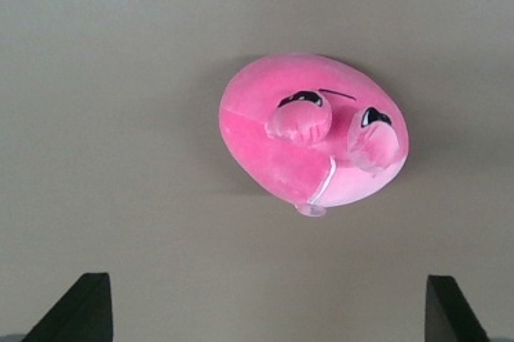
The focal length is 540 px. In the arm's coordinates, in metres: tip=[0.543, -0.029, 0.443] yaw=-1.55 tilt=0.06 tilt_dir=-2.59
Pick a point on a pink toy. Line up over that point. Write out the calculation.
Pink toy: pixel (312, 127)
Where the gripper would land: (280, 106)
Offset right in the image ≈ 0.027 m
Offset up in the image ≈ 0.008 m (measured in the arm's xy plane; from this camera angle, the point appears below the landing spot)
Image right, in the arm's axes = (cos(yaw), sin(yaw)) = (cos(-1.55), sin(-1.55)) = (0.021, -1.000)
Image up, in the arm's axes = (-sin(yaw), cos(yaw)) = (1.000, 0.021)
Move = offset right · image right + offset up · image up = 0.027 · (0.021, -1.000) + 0.008 · (1.000, 0.021) = (0.009, -0.027) m
Target = tip + move = (0.543, -0.029) + (0.009, -0.027) = (0.552, -0.056) m
Distance to move = √(0.009² + (-0.027)²) = 0.028 m
Lined up before the move (within 0.02 m)? 0.028 ≥ 0.02, so no
